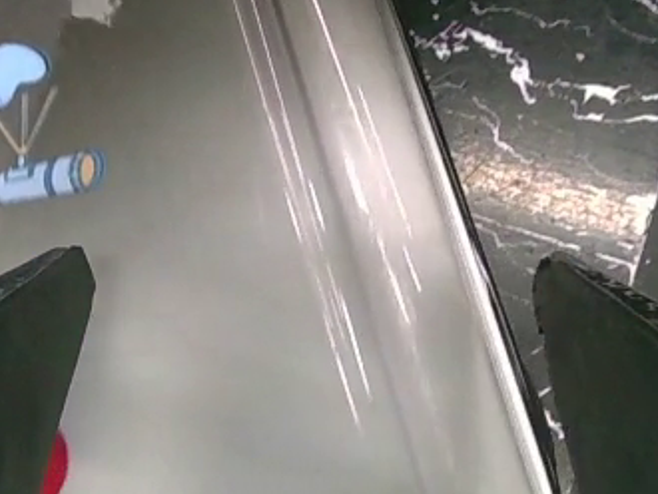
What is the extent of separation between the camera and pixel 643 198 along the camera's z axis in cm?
37.9

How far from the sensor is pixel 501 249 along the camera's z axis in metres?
0.388

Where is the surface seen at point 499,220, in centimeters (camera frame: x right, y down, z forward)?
(8.4, -1.4, 38.8)

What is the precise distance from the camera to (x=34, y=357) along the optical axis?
0.123 meters

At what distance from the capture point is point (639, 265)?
38.2 cm

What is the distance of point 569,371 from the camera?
130mm

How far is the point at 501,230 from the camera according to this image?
38.8 cm

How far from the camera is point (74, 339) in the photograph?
14.3 centimetres

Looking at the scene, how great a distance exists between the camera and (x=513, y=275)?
0.388 metres

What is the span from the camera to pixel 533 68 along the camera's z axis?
0.384 m
